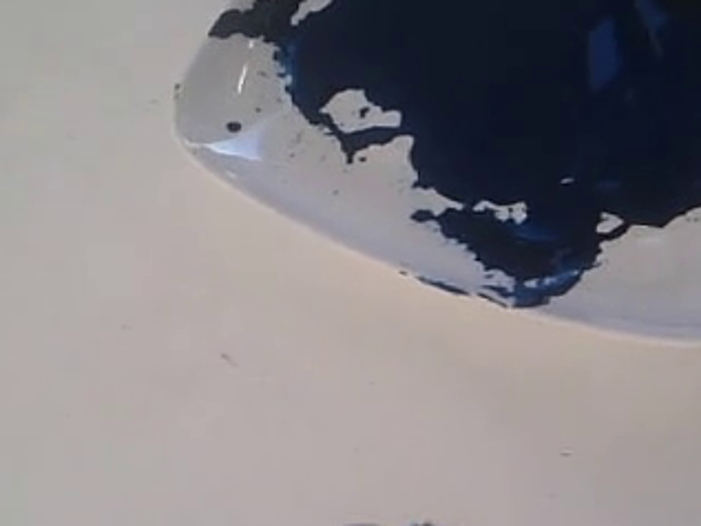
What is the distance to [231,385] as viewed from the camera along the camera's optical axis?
13.92 inches

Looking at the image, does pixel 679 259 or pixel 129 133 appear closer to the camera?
pixel 679 259

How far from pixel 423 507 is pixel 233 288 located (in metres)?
0.103

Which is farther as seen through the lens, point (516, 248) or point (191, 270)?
point (191, 270)

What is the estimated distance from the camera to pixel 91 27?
0.444m

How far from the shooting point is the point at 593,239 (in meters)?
0.340

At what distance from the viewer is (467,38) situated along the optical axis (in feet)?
1.275

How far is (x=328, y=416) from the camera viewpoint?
33.9 cm

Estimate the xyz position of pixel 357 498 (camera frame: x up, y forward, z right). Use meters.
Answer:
(-0.071, 0.325, 0.002)

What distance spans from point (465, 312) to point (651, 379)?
0.200 feet

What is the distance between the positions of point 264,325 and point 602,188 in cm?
11.9

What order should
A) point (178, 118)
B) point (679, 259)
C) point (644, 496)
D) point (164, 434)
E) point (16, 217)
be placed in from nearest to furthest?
point (644, 496) → point (679, 259) → point (164, 434) → point (178, 118) → point (16, 217)

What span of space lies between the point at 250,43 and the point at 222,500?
0.548ft

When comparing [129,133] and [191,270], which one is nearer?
[191,270]

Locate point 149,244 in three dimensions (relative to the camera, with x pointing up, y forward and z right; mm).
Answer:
(6, 388, -71)

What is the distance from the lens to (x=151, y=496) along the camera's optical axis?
34.3 centimetres

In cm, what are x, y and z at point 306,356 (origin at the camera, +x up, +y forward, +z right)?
(-3.0, 35.1, -1.4)

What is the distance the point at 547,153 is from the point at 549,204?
1.9 centimetres

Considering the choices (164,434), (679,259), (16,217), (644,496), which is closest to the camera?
(644,496)

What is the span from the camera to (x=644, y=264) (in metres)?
0.329

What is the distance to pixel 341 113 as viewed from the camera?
38.8 cm

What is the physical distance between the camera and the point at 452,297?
347mm

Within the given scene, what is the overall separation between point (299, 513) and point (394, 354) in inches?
2.28
